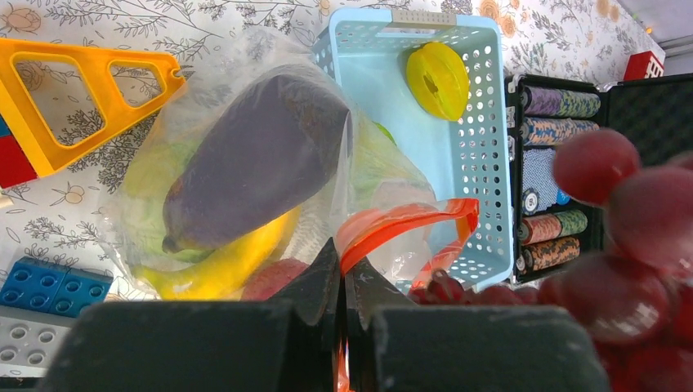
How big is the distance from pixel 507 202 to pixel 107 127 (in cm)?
40.4

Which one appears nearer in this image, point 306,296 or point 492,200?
point 306,296

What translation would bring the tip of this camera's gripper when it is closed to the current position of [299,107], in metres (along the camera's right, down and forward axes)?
(-0.025, -0.071, 0.050)

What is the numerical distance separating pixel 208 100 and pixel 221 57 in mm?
47

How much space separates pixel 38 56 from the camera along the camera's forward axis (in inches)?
9.59

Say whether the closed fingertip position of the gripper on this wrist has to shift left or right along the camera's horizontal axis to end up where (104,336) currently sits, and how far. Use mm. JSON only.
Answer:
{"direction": "left", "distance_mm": 20}

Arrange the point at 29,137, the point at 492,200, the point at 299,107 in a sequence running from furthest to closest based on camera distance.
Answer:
the point at 492,200 → the point at 29,137 → the point at 299,107

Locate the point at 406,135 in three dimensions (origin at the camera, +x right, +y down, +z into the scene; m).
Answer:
(0.072, -0.080, 0.433)

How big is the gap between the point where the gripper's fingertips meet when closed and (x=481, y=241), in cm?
34.8

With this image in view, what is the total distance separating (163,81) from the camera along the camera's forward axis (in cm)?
29.6

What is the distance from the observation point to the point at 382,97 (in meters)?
0.412

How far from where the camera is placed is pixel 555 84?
19.94 inches

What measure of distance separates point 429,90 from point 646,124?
1.322ft

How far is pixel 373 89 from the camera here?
40.5 cm

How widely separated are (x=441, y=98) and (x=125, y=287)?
36.9 cm

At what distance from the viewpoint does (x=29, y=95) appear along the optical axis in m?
0.238

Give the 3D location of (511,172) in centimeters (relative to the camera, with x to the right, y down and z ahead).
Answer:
(22.7, -3.8, 48.6)

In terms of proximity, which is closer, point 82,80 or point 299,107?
point 299,107

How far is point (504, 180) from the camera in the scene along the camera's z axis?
409 mm

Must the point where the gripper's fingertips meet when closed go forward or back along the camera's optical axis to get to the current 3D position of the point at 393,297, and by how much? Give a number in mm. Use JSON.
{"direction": "back", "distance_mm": 65}

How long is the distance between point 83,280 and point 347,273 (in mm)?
277

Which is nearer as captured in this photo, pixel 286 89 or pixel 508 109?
pixel 286 89

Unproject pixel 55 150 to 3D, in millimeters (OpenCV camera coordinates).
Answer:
(-208, -35, 246)

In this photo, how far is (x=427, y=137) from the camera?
449mm

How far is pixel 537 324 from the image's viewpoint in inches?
1.30

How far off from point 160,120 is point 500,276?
0.393 metres

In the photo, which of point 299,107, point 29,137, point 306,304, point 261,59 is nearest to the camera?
point 306,304
